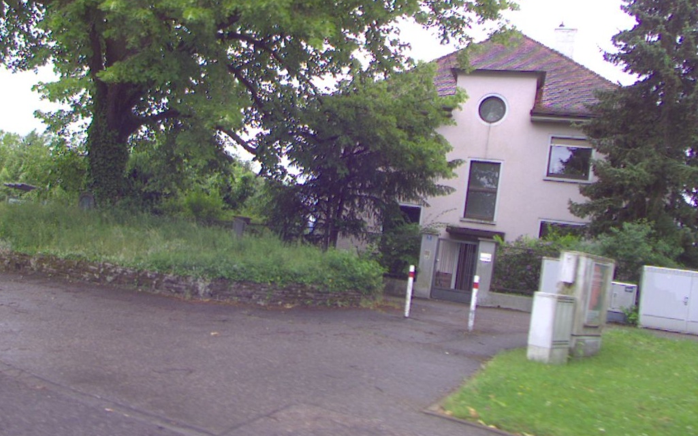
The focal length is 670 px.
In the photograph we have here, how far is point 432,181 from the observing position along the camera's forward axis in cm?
2157

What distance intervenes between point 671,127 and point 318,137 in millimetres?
10045

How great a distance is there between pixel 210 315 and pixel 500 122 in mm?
18360

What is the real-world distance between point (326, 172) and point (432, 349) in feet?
36.3

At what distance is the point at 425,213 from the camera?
2660 cm

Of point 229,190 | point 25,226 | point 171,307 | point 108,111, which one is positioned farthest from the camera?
point 229,190

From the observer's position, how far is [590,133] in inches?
876

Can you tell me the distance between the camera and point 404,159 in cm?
1920

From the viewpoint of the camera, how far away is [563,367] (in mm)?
9009

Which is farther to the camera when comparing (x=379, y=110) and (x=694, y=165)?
(x=694, y=165)

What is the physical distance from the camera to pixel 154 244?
42.1 feet

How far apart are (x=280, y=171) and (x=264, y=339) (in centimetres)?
1197

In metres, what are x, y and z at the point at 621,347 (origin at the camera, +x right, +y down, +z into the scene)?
(4.14, 1.94, 11.01)

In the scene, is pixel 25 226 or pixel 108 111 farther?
pixel 108 111

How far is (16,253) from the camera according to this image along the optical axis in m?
12.7

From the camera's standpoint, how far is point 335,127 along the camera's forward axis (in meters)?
18.4

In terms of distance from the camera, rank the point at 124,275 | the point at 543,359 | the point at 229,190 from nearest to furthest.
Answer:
the point at 543,359
the point at 124,275
the point at 229,190

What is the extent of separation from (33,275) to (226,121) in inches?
227

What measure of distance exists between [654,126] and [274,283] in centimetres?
1415

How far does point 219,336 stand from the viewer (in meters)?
8.57

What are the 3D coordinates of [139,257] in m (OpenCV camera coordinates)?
(-3.88, 0.70, 12.07)

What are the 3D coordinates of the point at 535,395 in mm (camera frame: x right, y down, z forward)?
(1871, 1743, 7132)

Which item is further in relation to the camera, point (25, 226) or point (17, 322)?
point (25, 226)
